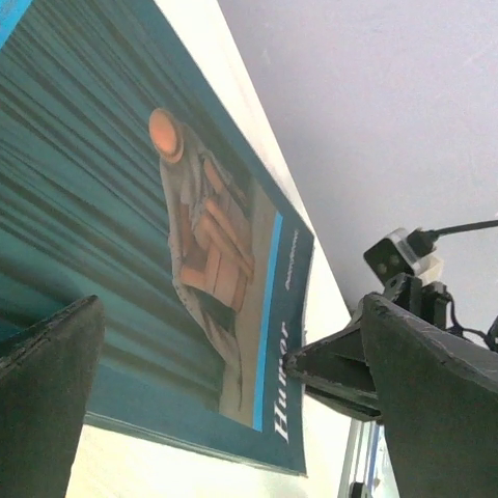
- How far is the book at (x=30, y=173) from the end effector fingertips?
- About 7.6 cm
